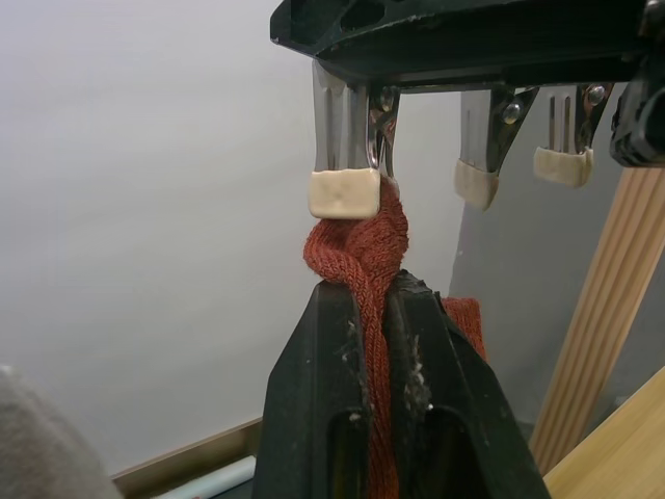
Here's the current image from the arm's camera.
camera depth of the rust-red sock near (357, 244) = 89 millimetres
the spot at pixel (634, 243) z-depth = 344 millimetres
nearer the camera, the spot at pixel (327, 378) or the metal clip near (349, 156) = The spot at pixel (327, 378)
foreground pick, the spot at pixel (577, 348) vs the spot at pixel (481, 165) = The spot at pixel (481, 165)
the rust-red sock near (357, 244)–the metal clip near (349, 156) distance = 22 millimetres
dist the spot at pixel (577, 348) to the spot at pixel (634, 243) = 119 millimetres
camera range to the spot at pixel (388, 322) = 76 millimetres
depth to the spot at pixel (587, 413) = 402 millimetres
